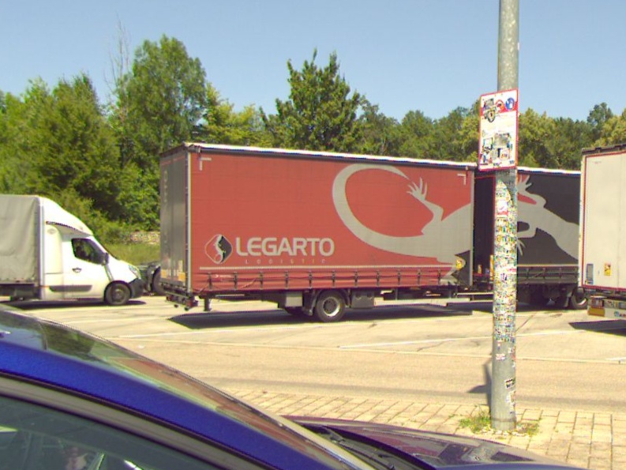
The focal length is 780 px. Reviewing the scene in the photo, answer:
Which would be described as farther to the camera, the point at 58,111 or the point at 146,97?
the point at 146,97

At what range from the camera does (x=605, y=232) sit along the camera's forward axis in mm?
16550

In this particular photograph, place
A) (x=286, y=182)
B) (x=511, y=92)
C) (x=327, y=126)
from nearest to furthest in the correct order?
1. (x=511, y=92)
2. (x=286, y=182)
3. (x=327, y=126)

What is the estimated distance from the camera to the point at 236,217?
1819 centimetres

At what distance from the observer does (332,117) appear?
44.3 m

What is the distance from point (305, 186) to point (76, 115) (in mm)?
23261

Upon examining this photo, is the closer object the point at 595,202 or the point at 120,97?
the point at 595,202

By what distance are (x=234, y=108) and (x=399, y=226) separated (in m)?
27.5

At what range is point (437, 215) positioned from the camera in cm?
2044

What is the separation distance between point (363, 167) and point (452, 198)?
280 cm

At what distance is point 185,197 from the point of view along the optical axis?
1778 cm

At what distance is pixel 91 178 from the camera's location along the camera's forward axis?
38322mm

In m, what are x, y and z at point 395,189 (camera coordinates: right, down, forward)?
(2.15, -1.13, 19.92)

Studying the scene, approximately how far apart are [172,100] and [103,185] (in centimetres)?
1111

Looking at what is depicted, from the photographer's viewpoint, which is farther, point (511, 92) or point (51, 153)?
point (51, 153)

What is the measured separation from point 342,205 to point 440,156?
123 inches

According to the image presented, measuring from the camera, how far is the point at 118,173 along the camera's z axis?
40.3 m

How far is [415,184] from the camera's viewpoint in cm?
2009

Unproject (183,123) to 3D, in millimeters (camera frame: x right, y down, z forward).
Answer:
(-6708, -5591, 42533)

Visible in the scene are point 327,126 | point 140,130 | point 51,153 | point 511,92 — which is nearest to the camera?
point 511,92

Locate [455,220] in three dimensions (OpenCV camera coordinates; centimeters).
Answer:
(387, -36, 2066)

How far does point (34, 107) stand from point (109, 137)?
8088 millimetres

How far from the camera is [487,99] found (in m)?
6.43
